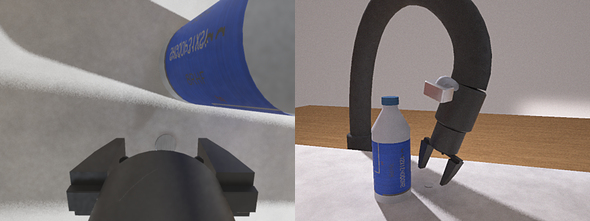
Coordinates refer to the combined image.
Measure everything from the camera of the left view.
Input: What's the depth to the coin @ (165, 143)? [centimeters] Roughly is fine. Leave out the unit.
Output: 20
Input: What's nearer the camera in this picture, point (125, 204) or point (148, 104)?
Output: point (125, 204)
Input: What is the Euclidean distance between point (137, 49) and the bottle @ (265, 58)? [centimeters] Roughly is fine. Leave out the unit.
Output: 12
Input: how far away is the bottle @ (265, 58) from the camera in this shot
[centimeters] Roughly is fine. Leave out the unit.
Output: 8
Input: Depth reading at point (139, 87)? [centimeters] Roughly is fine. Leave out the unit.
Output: 19
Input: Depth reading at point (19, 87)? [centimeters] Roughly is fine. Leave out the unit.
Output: 17
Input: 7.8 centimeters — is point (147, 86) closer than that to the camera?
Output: No.
